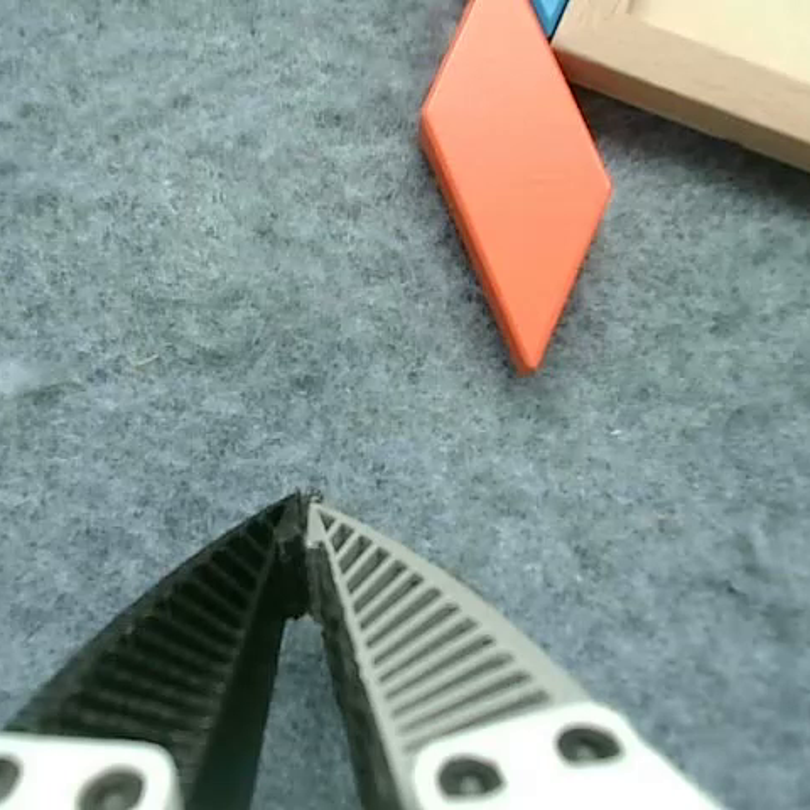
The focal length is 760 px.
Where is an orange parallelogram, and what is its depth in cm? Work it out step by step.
Location: (517, 169)
Endpoints: (444, 199), (603, 160)
Size in pixels = sqrt((603 - 444)**2 + (199 - 160)**2) = 164 px
Actual size ~ 2.7 cm
Distance from the camera = focal length * actual size / size in pixels = 760 * 2.7 / 164 = 12.5 cm
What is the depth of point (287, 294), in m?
0.137
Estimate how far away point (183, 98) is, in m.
0.142
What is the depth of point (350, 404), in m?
0.134
